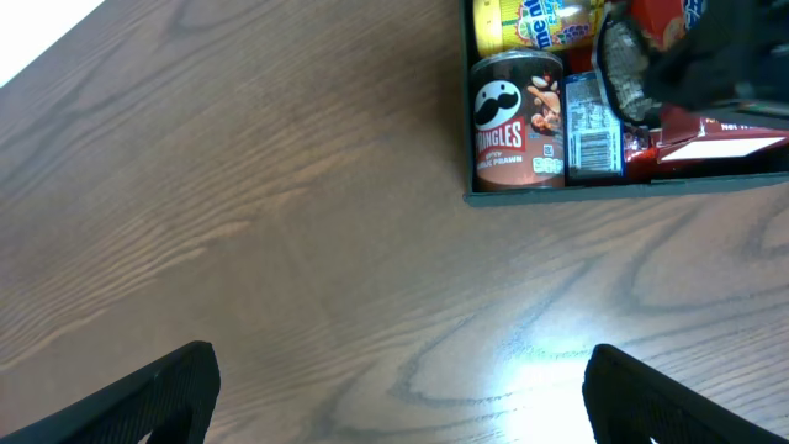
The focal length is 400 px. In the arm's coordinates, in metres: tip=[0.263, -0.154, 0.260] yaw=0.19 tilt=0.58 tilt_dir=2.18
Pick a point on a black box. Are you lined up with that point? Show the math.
Black box: at (771, 173)
Going straight down, the gripper lands at: (473, 282)
Error right in the picture ≈ 0.174 m
Error up in the picture ≈ 0.073 m
Picture right, in the arm's axes = (cos(yaw), sin(yaw)) = (cos(0.19), sin(0.19)) = (0.982, 0.189)
Picture up, in the arm's axes = (-sin(yaw), cos(yaw)) = (-0.189, 0.982)
Move = error right × picture right + error up × picture up = 0.174 × (0.982, 0.189) + 0.073 × (-0.189, 0.982) = (0.157, 0.105) m
Target = tip + move = (0.263, -0.154) + (0.157, 0.105) = (0.420, -0.049) m
Distance to move = √(0.157² + 0.105²) = 0.189 m
Lined up (within 0.02 m)? 0.189 ≥ 0.02, so no
